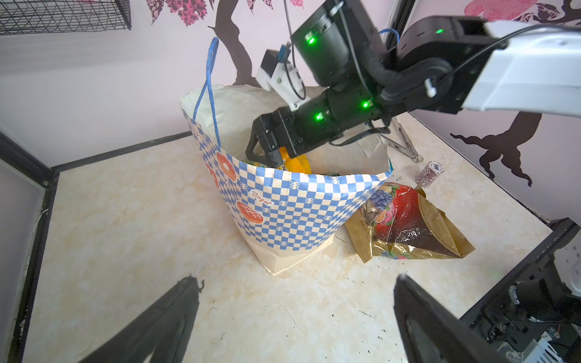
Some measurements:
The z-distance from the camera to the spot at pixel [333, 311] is 395 mm.
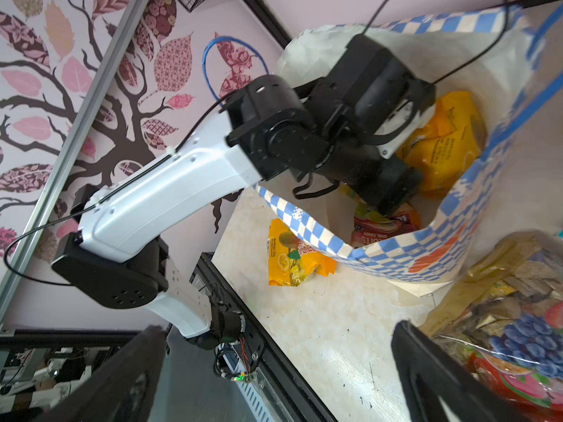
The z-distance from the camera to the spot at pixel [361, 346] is 404 mm.
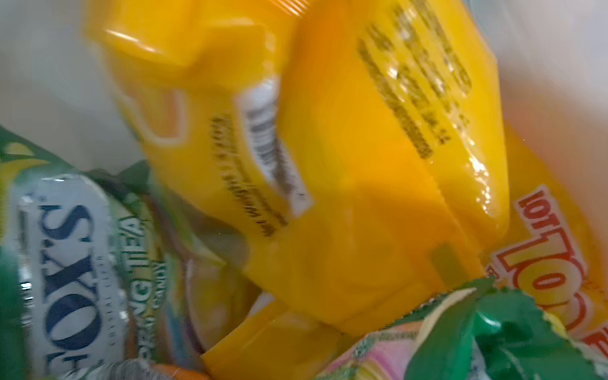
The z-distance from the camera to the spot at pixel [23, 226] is 182 mm.
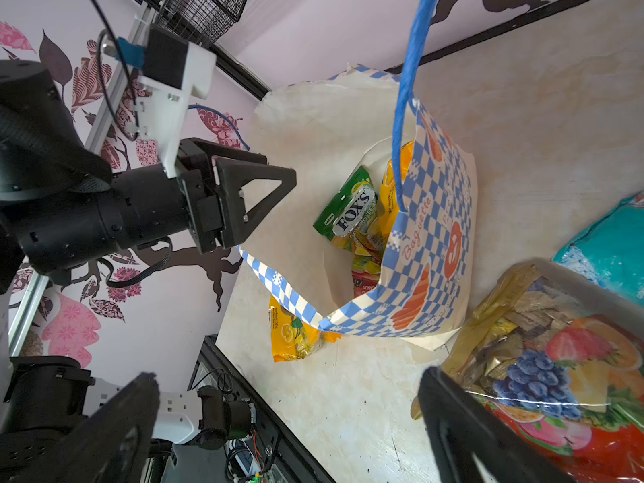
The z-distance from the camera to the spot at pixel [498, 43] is 468 mm.
